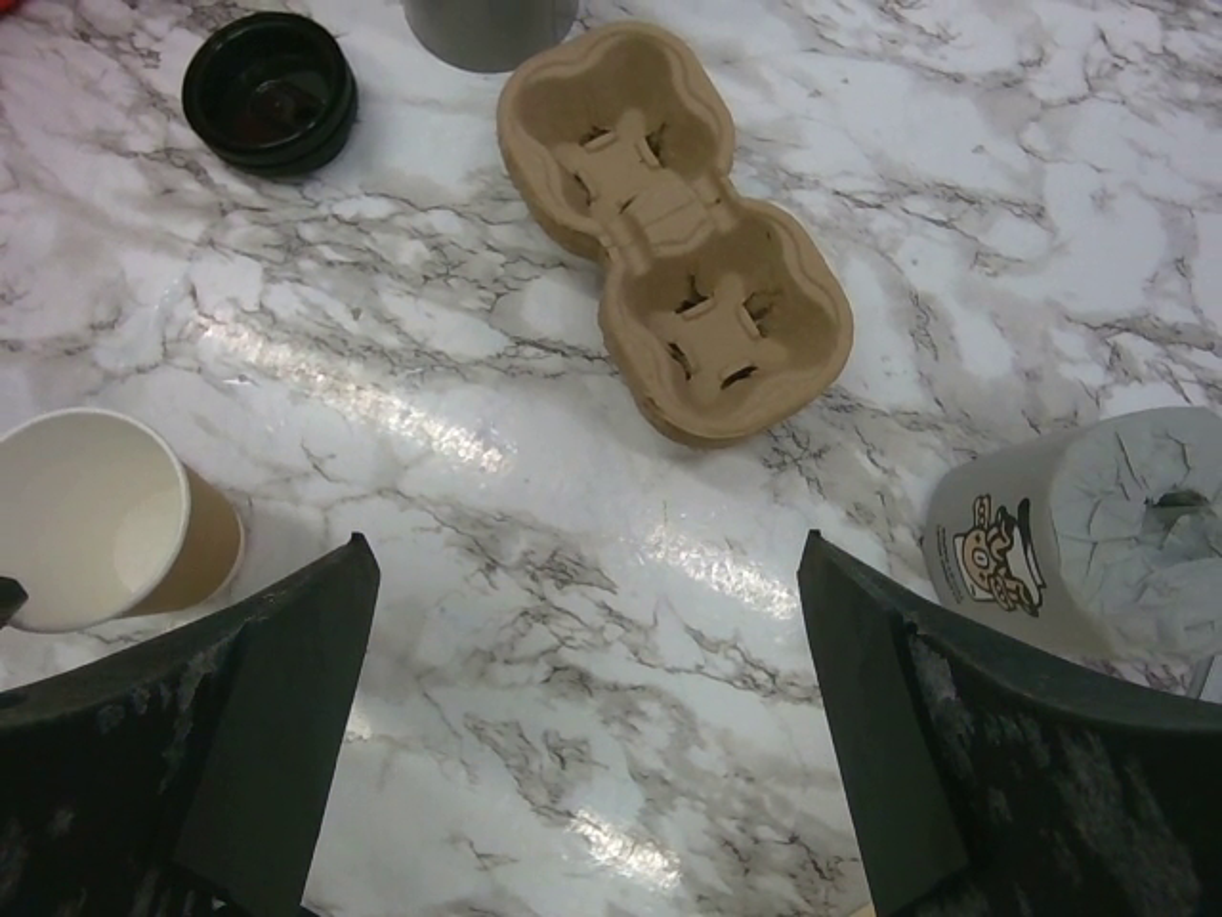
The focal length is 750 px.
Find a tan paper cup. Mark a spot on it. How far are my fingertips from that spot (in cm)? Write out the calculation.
Where the fingertips would meet: pixel (585, 561), depth ~ 14.9 cm
Tan paper cup: pixel (111, 530), depth ~ 33.0 cm
Forward = object depth - fingertip depth = 33.0 - 14.9 = 18.1 cm
Right of the fingertips ~ -21.8 cm
Down from the fingertips ~ 1.0 cm
Distance = sqrt(forward**2 + right**2 + down**2) = sqrt(18.1**2 + (-21.8)**2 + 1.0**2) = 28.4 cm
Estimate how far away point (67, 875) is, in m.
0.07
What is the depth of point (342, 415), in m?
0.41
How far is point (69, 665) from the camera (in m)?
0.38
